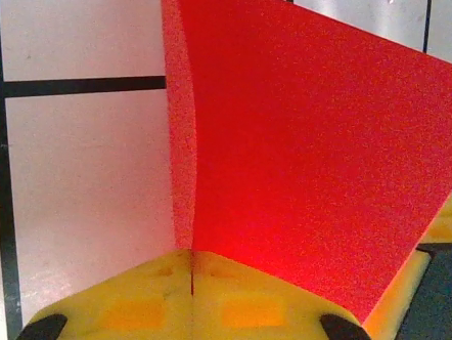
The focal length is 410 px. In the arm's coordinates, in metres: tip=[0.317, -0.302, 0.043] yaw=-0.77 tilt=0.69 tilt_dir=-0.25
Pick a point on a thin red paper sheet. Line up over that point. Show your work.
Thin red paper sheet: pixel (336, 135)
Spot straight below the gripper: (123, 226)
Offset right in the image ≈ 0.046 m
Offset up in the image ≈ 0.028 m
Image right, in the arm's axes = (cos(yaw), sin(yaw)) = (cos(-0.77), sin(-0.77)) = (0.718, -0.696)
Image up, in the arm's axes = (-sin(yaw), cos(yaw)) = (0.696, 0.718)
Move = offset right * image right + offset up * image up = 0.046 * (0.718, -0.696) + 0.028 * (0.696, 0.718) = (0.053, -0.012) m
Target = tip + move = (0.317, -0.302) + (0.053, -0.012) = (0.370, -0.314) m
Length of the move = sqrt(0.053^2 + (-0.012)^2) = 0.054 m
Lined up already (within 0.02 m)? 0.054 >= 0.02, so no
